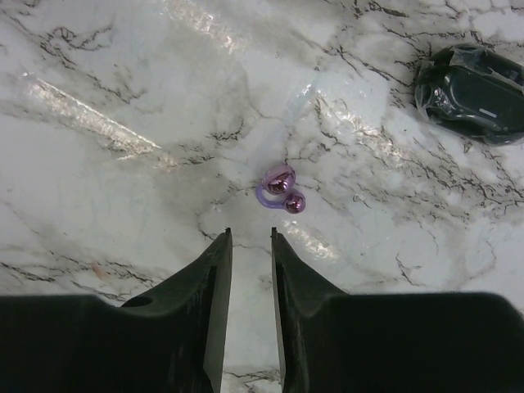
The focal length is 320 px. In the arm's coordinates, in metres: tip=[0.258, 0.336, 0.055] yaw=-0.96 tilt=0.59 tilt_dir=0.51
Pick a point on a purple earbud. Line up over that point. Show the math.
Purple earbud: pixel (279, 180)
Going straight down, the gripper lands at: (249, 212)
Error right in the picture ≈ 0.017 m
Error up in the picture ≈ 0.020 m
Picture right, in the arm's axes = (cos(yaw), sin(yaw)) = (cos(-0.96), sin(-0.96)) = (0.574, -0.819)
Picture up, in the arm's axes = (-sin(yaw), cos(yaw)) = (0.819, 0.574)
Move = error right × picture right + error up × picture up = 0.017 × (0.574, -0.819) + 0.020 × (0.819, 0.574) = (0.026, -0.002) m
New position = tip + move = (0.258, 0.336) + (0.026, -0.002) = (0.284, 0.334) m
Length of the move = √(0.026² + (-0.002)²) = 0.026 m
Lined up before the move (within 0.02 m)? 0.026 ≥ 0.02, so no
